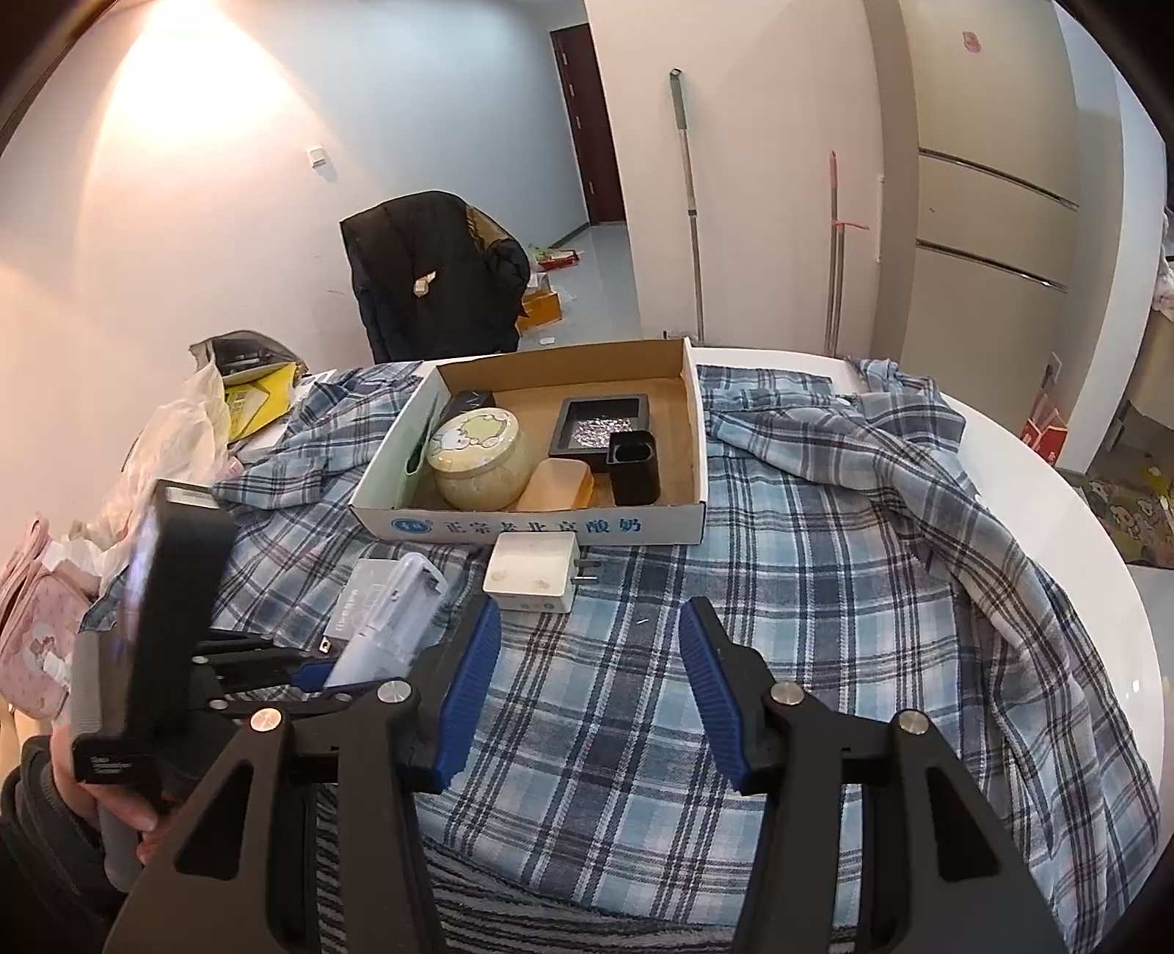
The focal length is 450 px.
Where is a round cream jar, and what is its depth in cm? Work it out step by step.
Location: (478, 458)
Edge pixels: (435, 481), (526, 442)
Apparent size = √((526 − 435)² + (481 − 442)²) = 99 px
Actual size ≈ 6.7 cm
Distance from the camera = focal length × actual size / apparent size = 450 × 6.7 / 99 = 30.5 cm
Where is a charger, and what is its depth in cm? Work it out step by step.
Location: (531, 579)
Edge pixels: (486, 569), (576, 573)
Apparent size = √((576 − 486)² + (573 − 569)²) = 90 px
Actual size ≈ 5.3 cm
Distance from the camera = focal length × actual size / apparent size = 450 × 5.3 / 90 = 26.5 cm
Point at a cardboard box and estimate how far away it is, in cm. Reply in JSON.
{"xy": [529, 525], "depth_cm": 26.7}
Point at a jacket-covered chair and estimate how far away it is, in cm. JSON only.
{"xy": [434, 271], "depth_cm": 132.8}
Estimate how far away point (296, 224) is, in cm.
137.9
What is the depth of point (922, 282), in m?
0.822
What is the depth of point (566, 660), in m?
0.227
